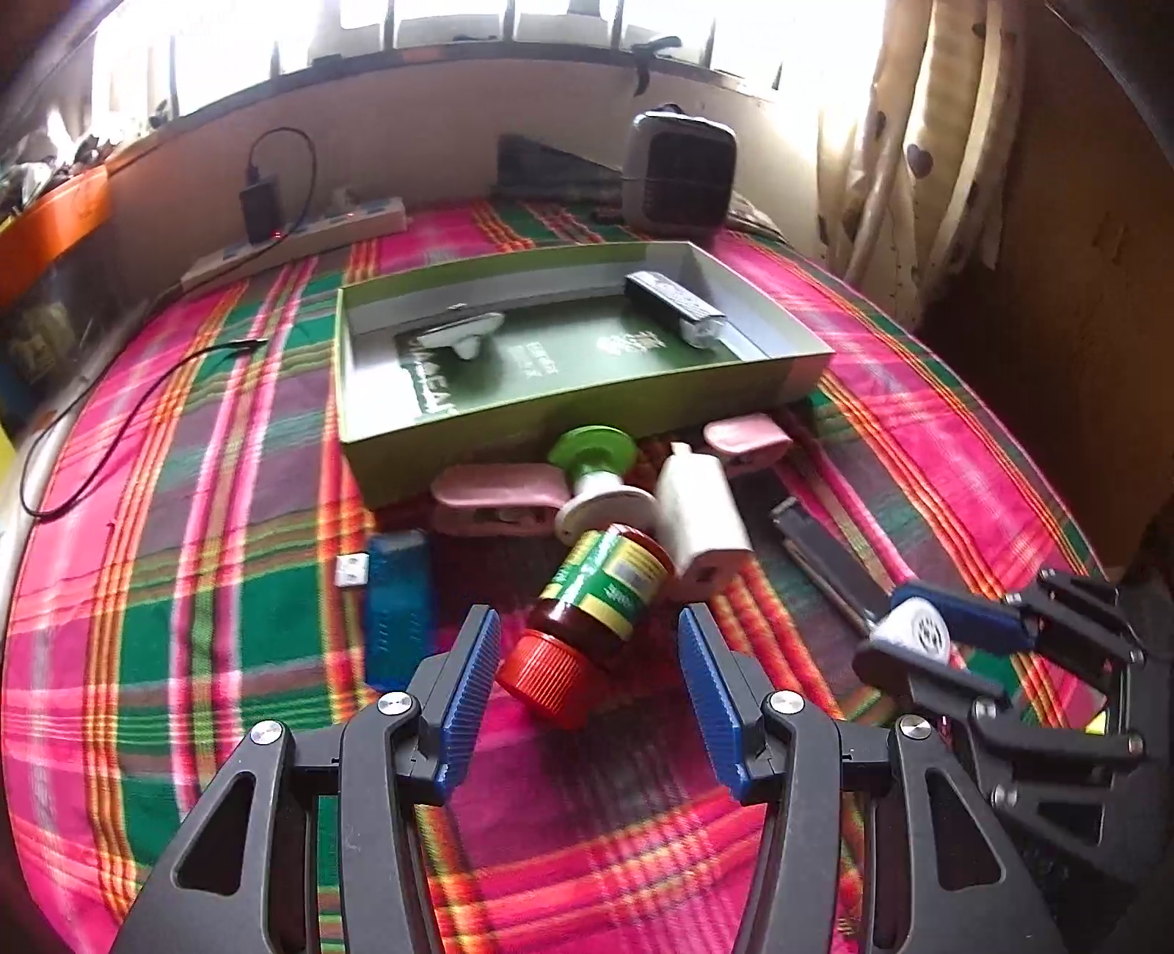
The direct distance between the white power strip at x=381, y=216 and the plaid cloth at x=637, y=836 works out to 0.498 m.
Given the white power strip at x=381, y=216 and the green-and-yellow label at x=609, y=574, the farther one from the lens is the white power strip.
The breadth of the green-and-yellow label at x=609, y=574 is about 0.026 m.
